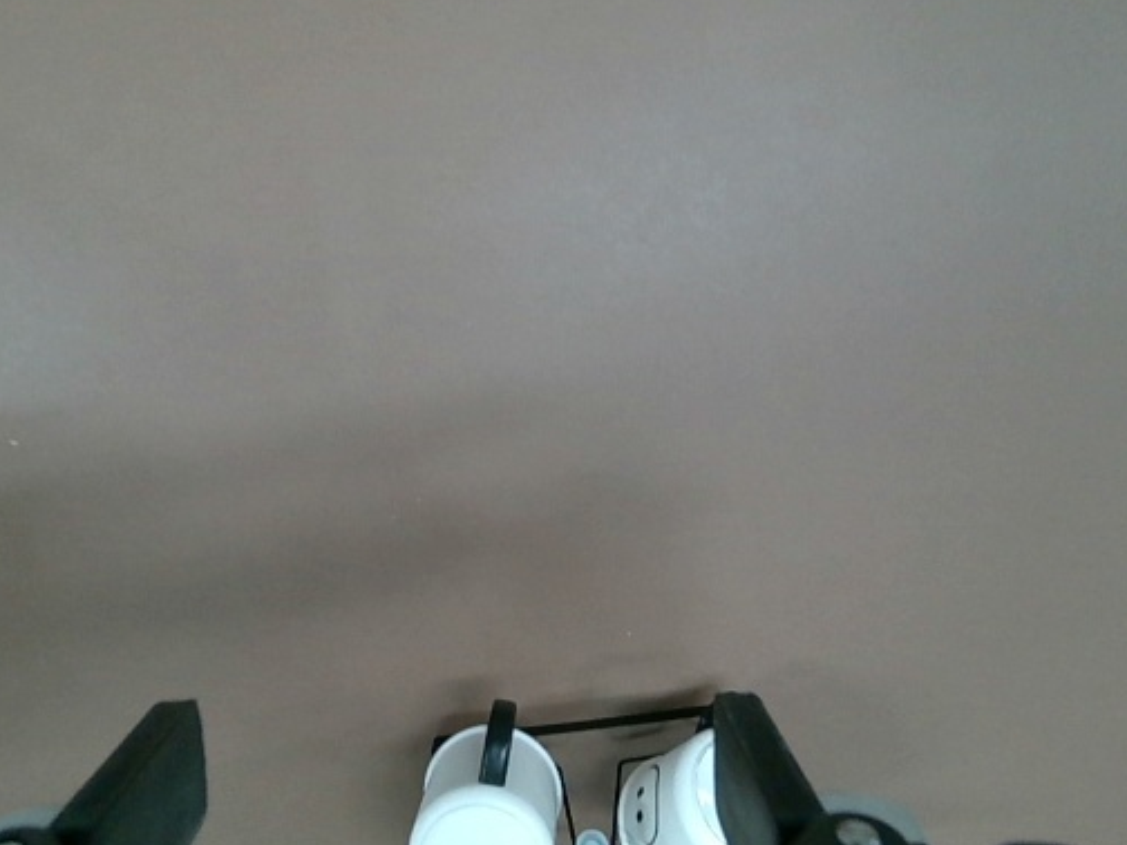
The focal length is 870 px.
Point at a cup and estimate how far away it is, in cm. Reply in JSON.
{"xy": [484, 830], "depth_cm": 50.2}
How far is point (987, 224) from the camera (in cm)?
59.4
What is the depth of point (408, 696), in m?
0.655
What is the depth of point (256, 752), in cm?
66.6
